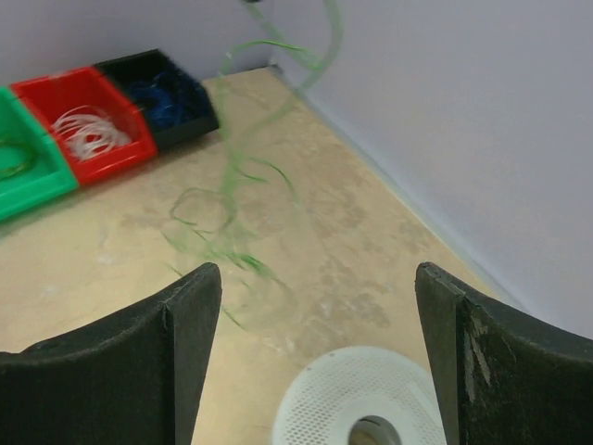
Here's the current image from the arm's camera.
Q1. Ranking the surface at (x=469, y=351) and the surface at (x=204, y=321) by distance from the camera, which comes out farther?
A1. The surface at (x=204, y=321).

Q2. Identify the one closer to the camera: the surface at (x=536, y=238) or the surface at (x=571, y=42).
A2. The surface at (x=571, y=42).

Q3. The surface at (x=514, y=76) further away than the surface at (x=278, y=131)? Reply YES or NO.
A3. NO.

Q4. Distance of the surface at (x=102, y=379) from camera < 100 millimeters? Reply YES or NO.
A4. YES.

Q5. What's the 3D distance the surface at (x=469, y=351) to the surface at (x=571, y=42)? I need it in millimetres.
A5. 494 millimeters.

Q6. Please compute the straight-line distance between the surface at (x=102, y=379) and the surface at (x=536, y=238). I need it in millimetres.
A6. 611 millimeters.

